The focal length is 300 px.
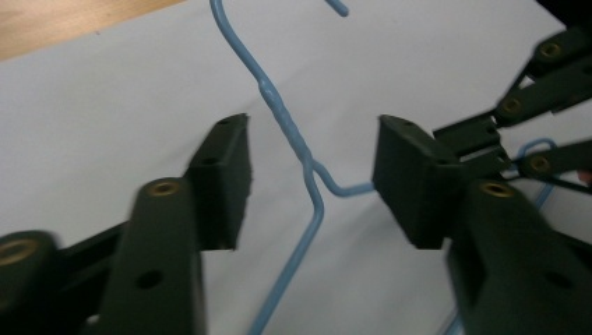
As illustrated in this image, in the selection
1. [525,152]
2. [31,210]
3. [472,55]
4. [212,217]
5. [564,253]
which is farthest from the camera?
[472,55]

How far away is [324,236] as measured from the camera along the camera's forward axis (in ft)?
0.533

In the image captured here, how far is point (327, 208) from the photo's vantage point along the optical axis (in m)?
0.169

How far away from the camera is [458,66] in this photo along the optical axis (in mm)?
249

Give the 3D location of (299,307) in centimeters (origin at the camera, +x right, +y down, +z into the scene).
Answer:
(0.2, 6.7, 14.5)

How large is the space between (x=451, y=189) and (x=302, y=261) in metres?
0.091

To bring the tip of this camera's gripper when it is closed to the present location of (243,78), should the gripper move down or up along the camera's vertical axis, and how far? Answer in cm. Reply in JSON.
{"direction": "up", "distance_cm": 5.2}

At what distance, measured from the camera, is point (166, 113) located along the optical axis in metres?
0.170

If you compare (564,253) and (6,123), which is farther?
(6,123)

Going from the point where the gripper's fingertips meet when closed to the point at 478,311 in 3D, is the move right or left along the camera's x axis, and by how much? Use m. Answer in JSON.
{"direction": "right", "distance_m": 0.033}

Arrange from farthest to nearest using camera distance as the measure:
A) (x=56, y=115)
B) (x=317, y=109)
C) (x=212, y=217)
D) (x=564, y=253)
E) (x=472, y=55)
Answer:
(x=472, y=55) > (x=317, y=109) > (x=56, y=115) > (x=212, y=217) > (x=564, y=253)

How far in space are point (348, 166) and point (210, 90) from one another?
0.095 meters

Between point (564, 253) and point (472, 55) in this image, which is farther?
point (472, 55)

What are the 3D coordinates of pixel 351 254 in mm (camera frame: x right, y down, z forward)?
(29, 46, 162)

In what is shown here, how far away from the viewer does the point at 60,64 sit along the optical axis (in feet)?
0.546

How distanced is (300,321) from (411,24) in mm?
245

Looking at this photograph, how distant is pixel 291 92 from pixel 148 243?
0.151m

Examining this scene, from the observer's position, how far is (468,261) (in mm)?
74

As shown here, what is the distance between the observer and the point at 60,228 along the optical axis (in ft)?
0.440

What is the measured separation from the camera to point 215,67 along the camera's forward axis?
190mm

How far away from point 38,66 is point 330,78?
17.0 cm

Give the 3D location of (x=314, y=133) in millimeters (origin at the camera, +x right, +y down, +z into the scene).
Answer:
(12, -21, 188)

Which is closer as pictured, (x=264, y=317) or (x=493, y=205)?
(x=493, y=205)

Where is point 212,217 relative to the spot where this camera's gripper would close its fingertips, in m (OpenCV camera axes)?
(-0.028, 0.019, -0.022)

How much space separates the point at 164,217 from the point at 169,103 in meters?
0.121

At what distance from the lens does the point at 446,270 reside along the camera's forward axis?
17.2cm

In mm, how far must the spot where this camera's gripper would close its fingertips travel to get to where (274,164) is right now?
67
